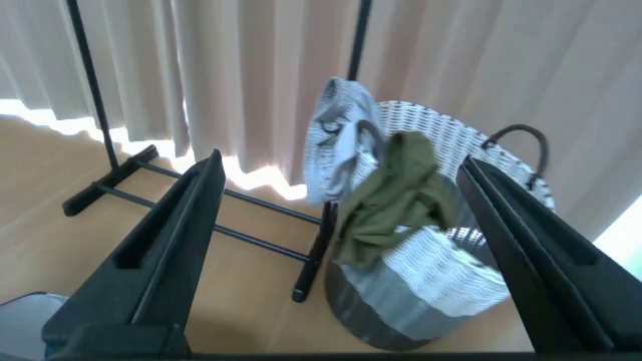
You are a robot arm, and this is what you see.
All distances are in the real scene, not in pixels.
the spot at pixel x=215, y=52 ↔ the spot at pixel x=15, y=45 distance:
64.8 cm
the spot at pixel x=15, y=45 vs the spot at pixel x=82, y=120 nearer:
the spot at pixel x=15, y=45
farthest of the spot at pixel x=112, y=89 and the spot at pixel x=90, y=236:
the spot at pixel x=112, y=89
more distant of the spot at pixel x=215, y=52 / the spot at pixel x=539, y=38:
the spot at pixel x=215, y=52
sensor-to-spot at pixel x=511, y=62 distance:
73.3 cm
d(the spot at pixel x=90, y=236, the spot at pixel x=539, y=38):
116.0 cm
